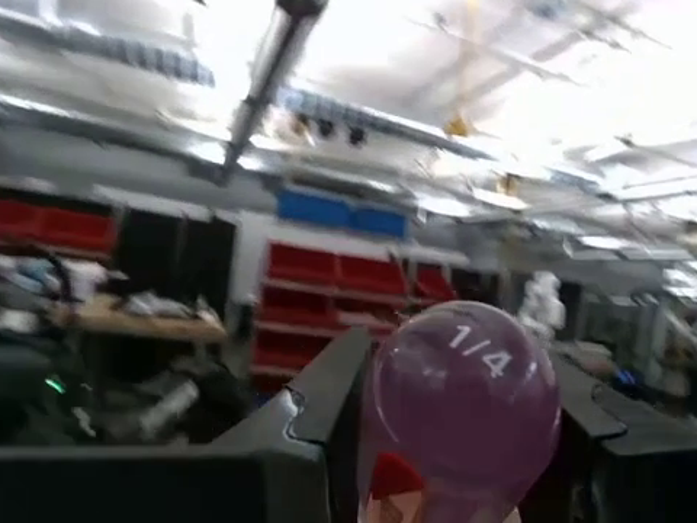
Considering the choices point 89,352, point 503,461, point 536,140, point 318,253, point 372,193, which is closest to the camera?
point 503,461

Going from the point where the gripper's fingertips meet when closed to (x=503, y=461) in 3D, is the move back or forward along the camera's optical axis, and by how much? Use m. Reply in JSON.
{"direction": "back", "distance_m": 0.041}

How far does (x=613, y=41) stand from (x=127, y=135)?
175.11 inches

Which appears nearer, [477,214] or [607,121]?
[607,121]

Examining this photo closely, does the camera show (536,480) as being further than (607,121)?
No

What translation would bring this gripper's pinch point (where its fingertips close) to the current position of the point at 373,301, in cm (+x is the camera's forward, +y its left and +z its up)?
(359.1, -18.9, -29.6)

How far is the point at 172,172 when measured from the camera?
5.202 meters

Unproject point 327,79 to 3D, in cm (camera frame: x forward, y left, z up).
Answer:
(408.3, 17.7, 158.2)

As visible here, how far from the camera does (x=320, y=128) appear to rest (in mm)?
4833

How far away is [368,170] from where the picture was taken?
5.311 m

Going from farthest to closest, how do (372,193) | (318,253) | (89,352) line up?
(372,193) → (318,253) → (89,352)

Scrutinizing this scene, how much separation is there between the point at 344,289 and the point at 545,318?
1484mm

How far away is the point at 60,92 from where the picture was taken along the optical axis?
4676 mm

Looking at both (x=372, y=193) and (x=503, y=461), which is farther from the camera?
(x=372, y=193)

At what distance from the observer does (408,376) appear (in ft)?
0.240

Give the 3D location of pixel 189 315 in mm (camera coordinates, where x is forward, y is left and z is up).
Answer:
(2503, 829, -285)

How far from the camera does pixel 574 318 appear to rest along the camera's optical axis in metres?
5.636

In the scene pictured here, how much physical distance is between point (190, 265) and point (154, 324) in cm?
152.3

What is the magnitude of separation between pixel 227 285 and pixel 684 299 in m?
5.611

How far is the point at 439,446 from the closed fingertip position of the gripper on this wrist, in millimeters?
40

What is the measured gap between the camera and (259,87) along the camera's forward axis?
290.0cm

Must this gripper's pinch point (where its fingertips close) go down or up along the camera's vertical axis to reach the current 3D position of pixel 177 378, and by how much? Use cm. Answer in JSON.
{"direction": "down", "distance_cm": 12.3}

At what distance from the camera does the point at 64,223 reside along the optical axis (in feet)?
12.243

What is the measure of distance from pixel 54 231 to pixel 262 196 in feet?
6.898

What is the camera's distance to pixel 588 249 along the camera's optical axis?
5.770m

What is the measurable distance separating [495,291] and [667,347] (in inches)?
101.21

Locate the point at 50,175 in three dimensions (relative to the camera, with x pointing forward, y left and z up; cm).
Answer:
(494.9, 304.5, 88.4)
